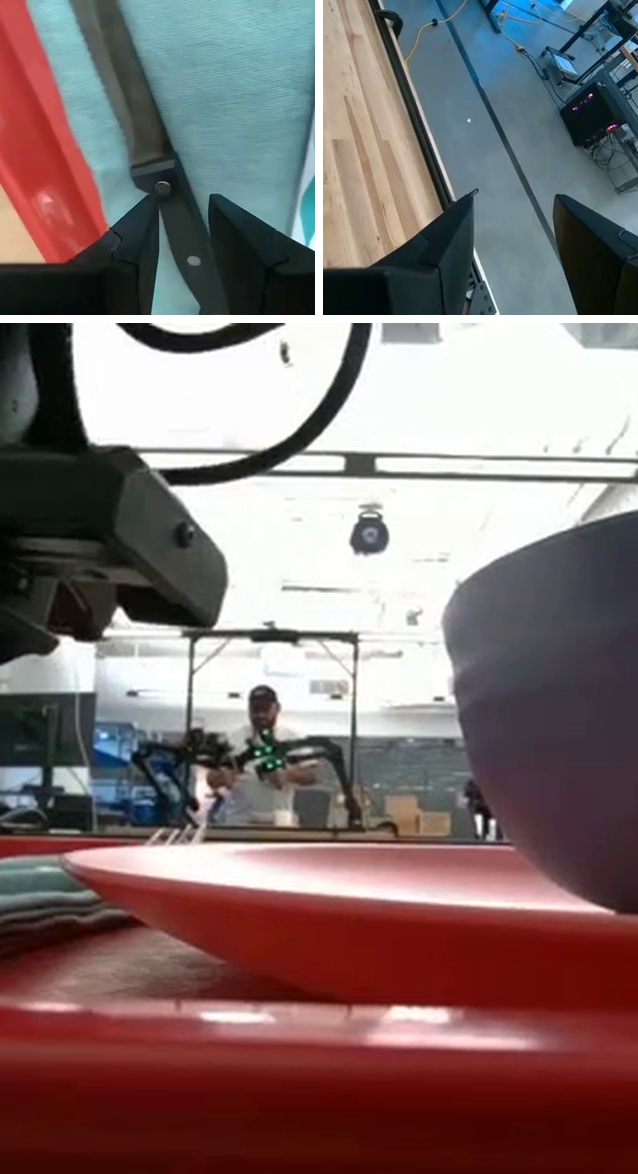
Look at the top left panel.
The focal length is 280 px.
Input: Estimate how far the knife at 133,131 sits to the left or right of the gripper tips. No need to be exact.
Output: 1 in left
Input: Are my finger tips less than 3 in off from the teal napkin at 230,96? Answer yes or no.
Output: Yes
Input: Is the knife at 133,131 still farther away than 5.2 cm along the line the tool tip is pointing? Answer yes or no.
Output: No
